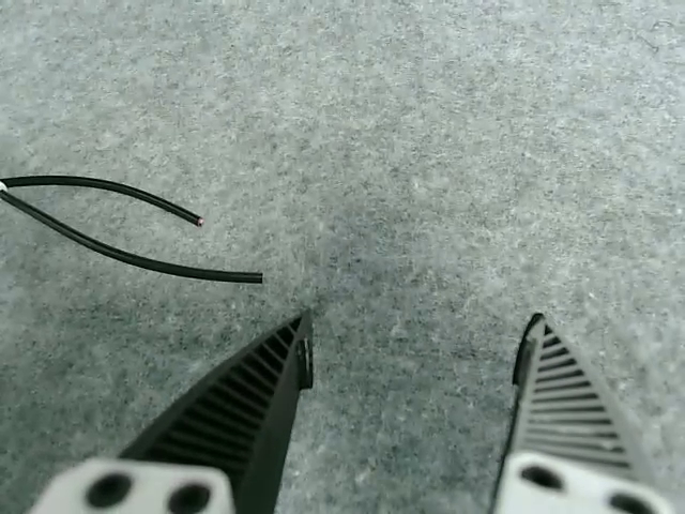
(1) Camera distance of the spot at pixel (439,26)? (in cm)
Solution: I'd say 29.3cm.
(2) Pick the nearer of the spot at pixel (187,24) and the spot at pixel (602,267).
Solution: The spot at pixel (602,267) is closest.
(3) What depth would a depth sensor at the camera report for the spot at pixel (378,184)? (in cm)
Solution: Depth: 24.0cm.
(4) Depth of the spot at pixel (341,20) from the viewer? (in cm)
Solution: 29.5cm, roughly.
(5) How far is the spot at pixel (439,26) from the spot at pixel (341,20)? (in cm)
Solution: They're about 5.9cm apart.
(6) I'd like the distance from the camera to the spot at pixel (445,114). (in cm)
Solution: The depth is 26.2cm.
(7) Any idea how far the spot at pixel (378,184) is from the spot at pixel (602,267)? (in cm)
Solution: It's about 11.0cm.
